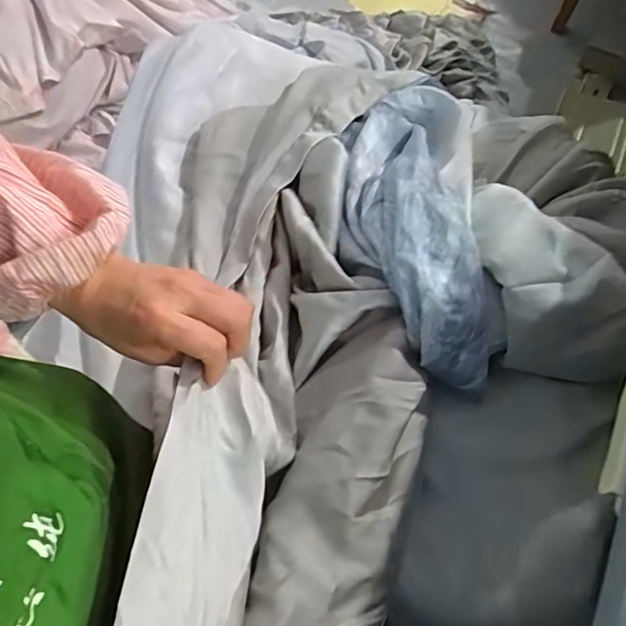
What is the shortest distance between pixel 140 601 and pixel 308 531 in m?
0.127

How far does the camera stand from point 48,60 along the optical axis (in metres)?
1.149

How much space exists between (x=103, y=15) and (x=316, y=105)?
96.8 cm

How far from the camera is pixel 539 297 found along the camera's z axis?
1.247 feet

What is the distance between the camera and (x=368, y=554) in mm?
357

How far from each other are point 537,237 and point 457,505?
0.697 ft

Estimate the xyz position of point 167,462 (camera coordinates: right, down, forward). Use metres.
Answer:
(-0.080, 0.082, 0.299)

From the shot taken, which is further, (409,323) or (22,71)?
(22,71)

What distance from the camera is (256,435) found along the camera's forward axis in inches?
14.15

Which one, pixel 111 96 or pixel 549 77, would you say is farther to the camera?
pixel 549 77

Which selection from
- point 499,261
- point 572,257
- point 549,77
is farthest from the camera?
point 549,77

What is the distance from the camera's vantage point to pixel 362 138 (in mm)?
539

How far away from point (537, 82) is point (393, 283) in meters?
1.480

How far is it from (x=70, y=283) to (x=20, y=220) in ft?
0.154

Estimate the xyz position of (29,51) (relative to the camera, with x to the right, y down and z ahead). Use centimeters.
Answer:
(-59.7, -55.0, 114.0)

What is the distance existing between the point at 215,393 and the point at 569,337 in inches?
10.50

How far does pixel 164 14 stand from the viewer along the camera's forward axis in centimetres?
134.0

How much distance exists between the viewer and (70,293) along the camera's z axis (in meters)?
0.334

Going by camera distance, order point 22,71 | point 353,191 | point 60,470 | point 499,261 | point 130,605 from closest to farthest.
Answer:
point 130,605 → point 60,470 → point 499,261 → point 353,191 → point 22,71

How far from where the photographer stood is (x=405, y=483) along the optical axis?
0.402 metres

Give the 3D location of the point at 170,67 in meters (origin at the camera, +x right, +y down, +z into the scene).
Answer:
(-0.192, -0.331, 0.730)

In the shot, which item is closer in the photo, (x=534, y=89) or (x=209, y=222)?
(x=209, y=222)

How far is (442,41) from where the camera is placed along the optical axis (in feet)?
4.734
